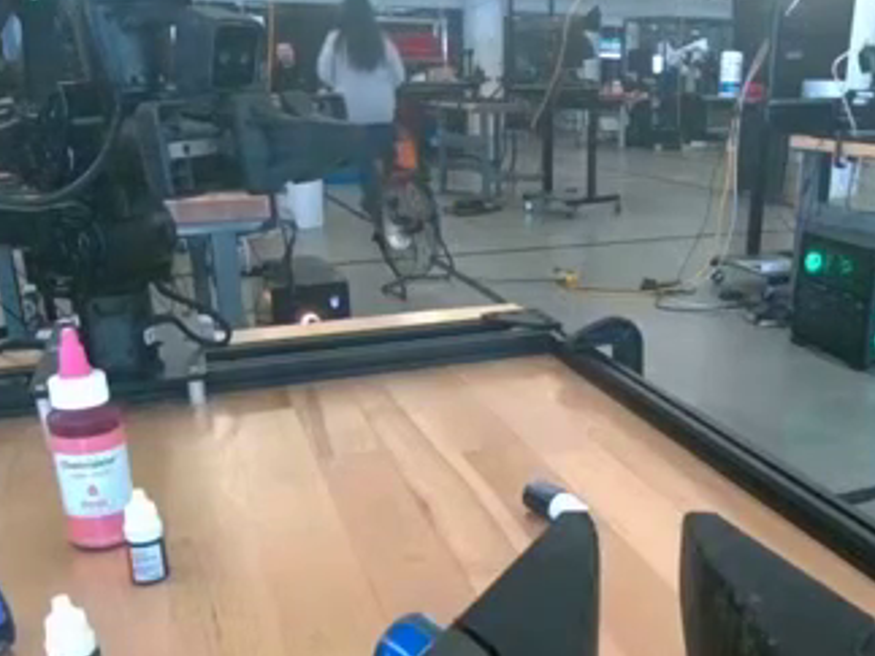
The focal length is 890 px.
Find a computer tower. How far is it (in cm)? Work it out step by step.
Pixel: (857, 269)
Edges: (845, 360), (863, 234)
Span in pixels = sqrt((863 - 845)^2 + (360 - 234)^2) = 127 px
Actual span: about 48.4 cm
Distance = focal length * actual span / span in pixels = 890 * 48.4 / 127 = 339.2 cm
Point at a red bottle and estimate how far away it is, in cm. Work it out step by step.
Pixel: (88, 435)
Edges: (65, 329), (108, 547)
Span in pixels = sqrt((108 - 65)^2 + (547 - 329)^2) = 222 px
Actual span: about 11.8 cm
Distance = focal length * actual span / span in pixels = 890 * 11.8 / 222 = 47.3 cm
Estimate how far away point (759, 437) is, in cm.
278.9
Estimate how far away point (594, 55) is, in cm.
443.2
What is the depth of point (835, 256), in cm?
345.1
